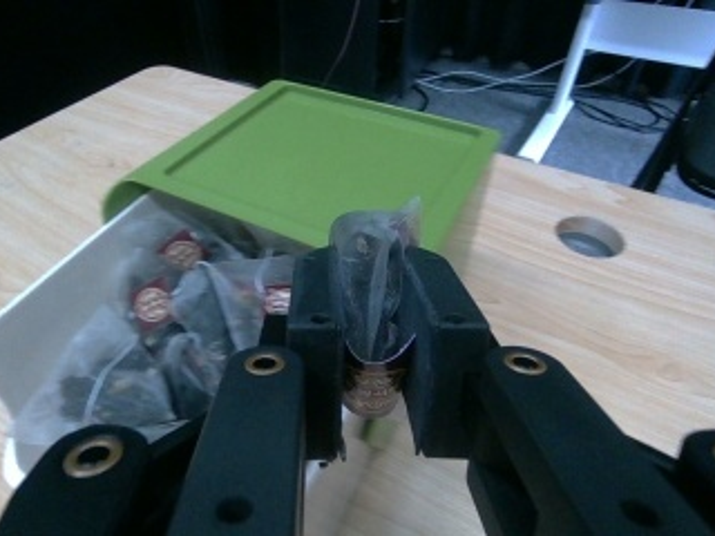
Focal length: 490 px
farther of pixel x=443, y=215 and the tea sachet @ x=372, y=282:
Pixel x=443, y=215.
camera range to pixel x=253, y=269:
202 mm.
pixel x=447, y=161 depth:
234 mm.
